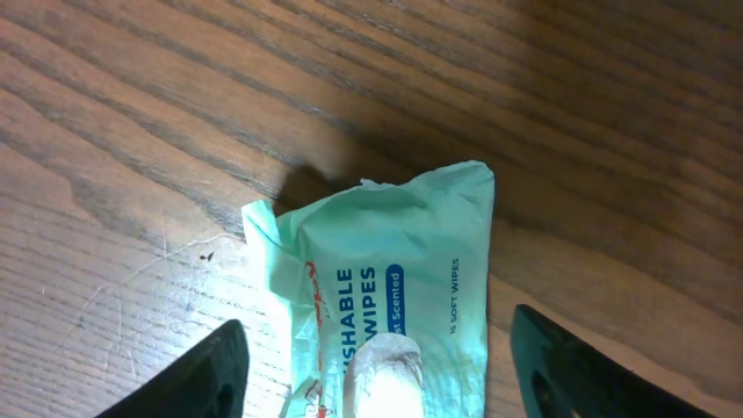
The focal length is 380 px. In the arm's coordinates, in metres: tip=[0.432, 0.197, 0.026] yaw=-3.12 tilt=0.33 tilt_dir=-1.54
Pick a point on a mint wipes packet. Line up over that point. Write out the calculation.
Mint wipes packet: pixel (375, 253)
Spot straight below the gripper: (368, 301)
Offset right in the picture ≈ 0.002 m
Offset up in the picture ≈ 0.019 m
Picture right, in the arm's axes = (cos(yaw), sin(yaw)) = (cos(-3.12), sin(-3.12)) = (-1.000, -0.022)
Picture up, in the arm's axes = (-sin(yaw), cos(yaw)) = (0.022, -1.000)
Move = offset right × picture right + offset up × picture up = 0.002 × (-1.000, -0.022) + 0.019 × (0.022, -1.000) = (-0.002, -0.019) m
Goal = tip + move = (0.432, 0.197) + (-0.002, -0.019) = (0.430, 0.178) m
Distance to move = √((-0.002)² + (-0.019)²) = 0.019 m
Already lined up (within 0.02 m)? 0.019 < 0.02, so yes
